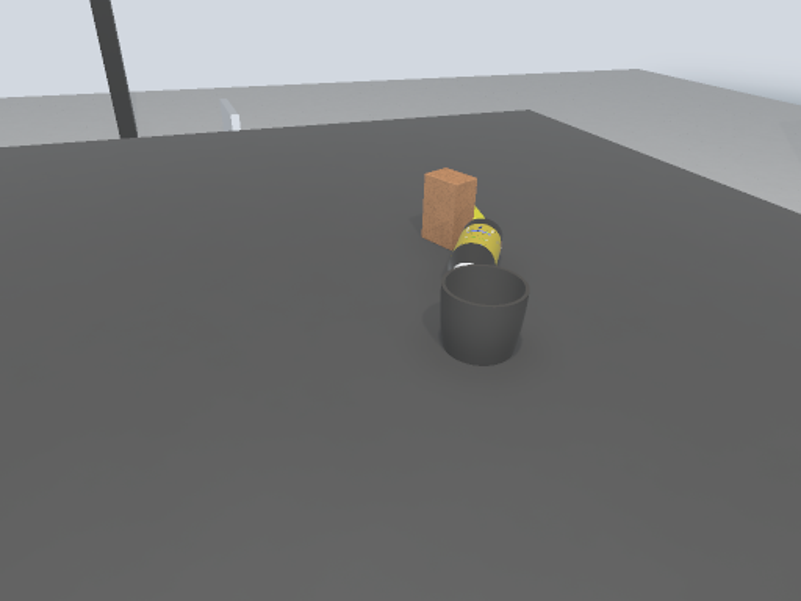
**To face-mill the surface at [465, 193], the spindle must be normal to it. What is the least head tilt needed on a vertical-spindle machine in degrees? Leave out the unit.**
90

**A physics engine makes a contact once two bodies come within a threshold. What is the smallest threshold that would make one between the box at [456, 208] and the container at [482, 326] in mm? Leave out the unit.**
135

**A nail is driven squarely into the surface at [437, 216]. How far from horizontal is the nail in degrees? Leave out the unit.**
0

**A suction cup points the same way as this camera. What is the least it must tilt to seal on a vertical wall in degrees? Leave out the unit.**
31

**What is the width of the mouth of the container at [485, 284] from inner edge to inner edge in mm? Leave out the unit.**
59

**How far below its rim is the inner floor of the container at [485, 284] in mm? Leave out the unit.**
52

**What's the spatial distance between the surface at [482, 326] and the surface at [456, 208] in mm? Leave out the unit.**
201

